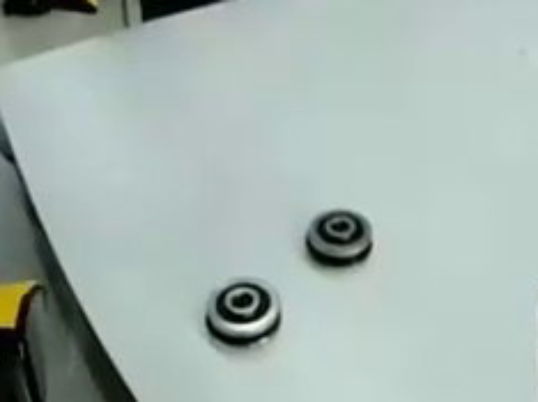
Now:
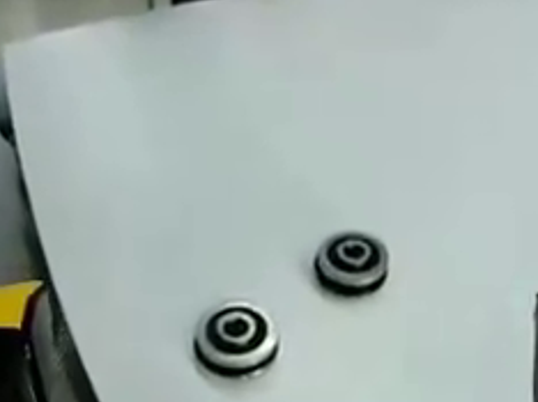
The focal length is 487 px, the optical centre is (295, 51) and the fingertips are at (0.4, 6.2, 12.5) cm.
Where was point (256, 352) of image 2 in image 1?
[261, 321]
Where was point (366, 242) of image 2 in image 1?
[351, 218]
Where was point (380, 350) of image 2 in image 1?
[374, 316]
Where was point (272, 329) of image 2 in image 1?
[274, 301]
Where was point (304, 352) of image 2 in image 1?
[304, 321]
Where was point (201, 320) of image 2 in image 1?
[210, 297]
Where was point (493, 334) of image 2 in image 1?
[476, 293]
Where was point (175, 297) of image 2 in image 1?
[182, 278]
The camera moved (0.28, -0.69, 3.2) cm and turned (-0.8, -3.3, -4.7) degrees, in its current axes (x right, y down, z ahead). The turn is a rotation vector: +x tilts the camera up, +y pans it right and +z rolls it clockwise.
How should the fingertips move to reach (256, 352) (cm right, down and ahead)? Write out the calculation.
In image 1: (261, 321)
Lens distortion: too large to triangulate
Depth: about 20.2 cm
Right of the camera: about -1.9 cm
Down from the camera: about 14.5 cm
From the fingertips = (right, down, depth) - fingertips = (-1.9, 14.5, 20.2) - (0.4, 6.2, 12.5) = (-2.3, 8.3, 7.7) cm
Is that point where the fingertips would close? no
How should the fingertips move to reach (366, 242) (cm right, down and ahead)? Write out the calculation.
In image 1: (351, 218)
Lens distortion: too large to triangulate
Depth: about 27.5 cm
Right of the camera: about 4.3 cm
Down from the camera: about 11.5 cm
From the fingertips = (right, down, depth) - fingertips = (4.3, 11.5, 27.5) - (0.4, 6.2, 12.5) = (3.9, 5.3, 15.0) cm
Is that point where the fingertips would close? no
